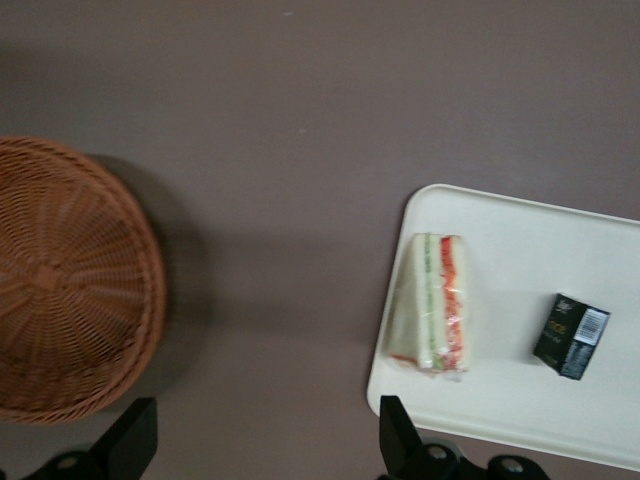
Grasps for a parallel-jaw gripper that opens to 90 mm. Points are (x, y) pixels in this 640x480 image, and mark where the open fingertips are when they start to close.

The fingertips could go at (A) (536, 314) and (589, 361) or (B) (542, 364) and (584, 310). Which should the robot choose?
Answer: A

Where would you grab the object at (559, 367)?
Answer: [[542, 368], [588, 297]]

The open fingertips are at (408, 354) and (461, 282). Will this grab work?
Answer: No

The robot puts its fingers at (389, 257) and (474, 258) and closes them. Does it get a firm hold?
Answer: No

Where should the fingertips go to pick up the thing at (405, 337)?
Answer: [[393, 307], [479, 320]]

